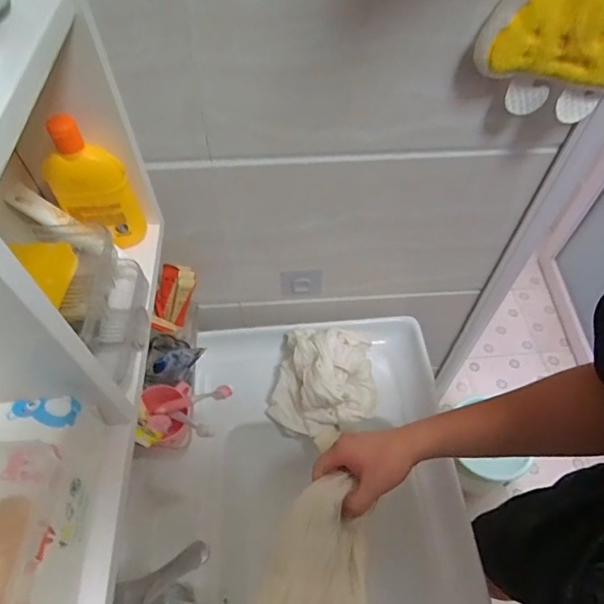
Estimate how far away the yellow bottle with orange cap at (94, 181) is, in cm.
41.9
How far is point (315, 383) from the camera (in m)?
0.688
